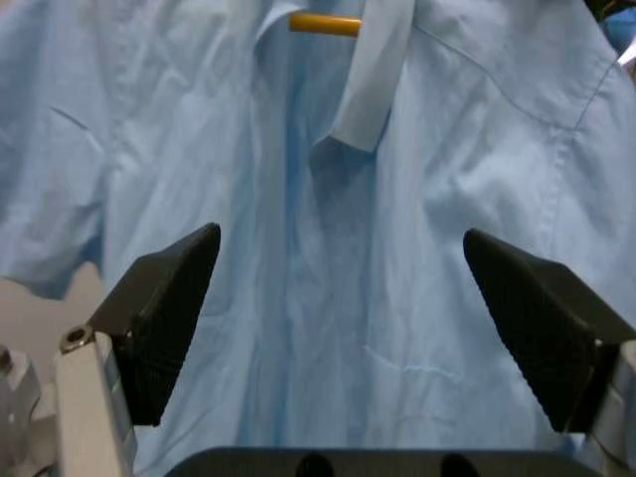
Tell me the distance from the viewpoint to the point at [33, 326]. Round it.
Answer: Roughly 54 cm
